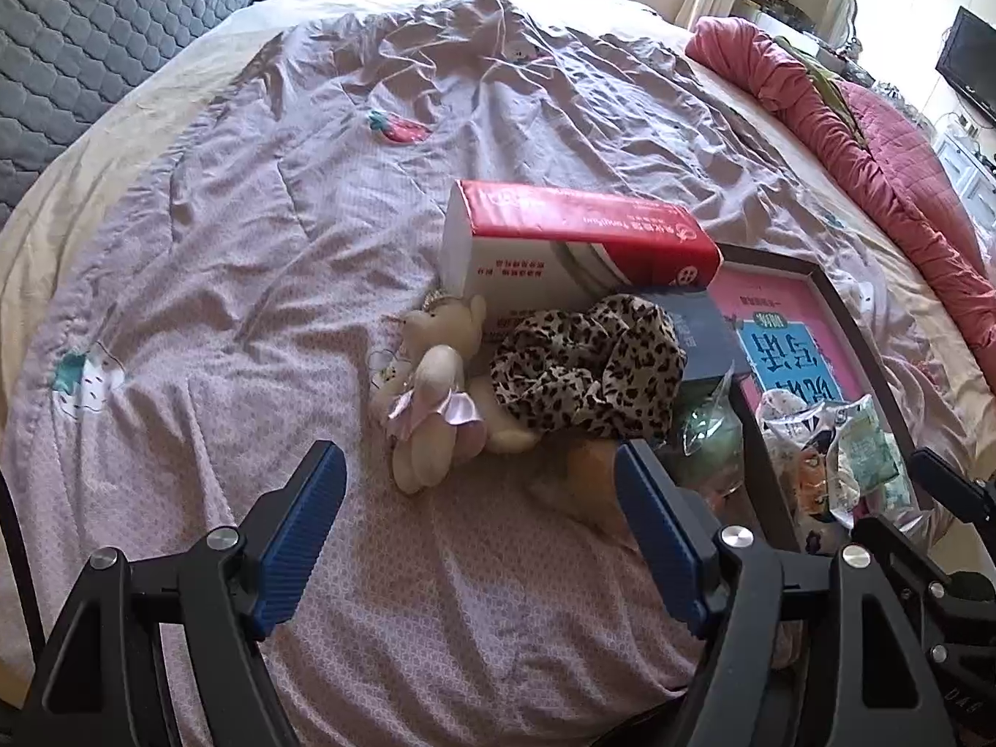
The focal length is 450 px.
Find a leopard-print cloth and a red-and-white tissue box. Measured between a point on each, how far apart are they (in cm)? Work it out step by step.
Leopard-print cloth: at (603, 369), depth ~ 23.5 cm
Red-and-white tissue box: at (522, 247), depth ~ 24.4 cm
Difference across the image ~ 7.9 cm
Depth difference = 24.4 - 23.5 = 0.9 cm
Distance = sqrt(difference across the image**2 + depth difference**2) = sqrt(7.9**2 + 0.9**2) = 8.0 cm
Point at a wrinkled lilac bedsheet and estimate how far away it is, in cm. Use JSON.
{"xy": [461, 620], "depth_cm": 17.7}
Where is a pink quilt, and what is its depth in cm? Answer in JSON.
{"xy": [753, 58], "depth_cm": 86.2}
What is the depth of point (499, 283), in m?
0.256
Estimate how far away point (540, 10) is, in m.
0.924
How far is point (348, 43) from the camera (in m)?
0.512
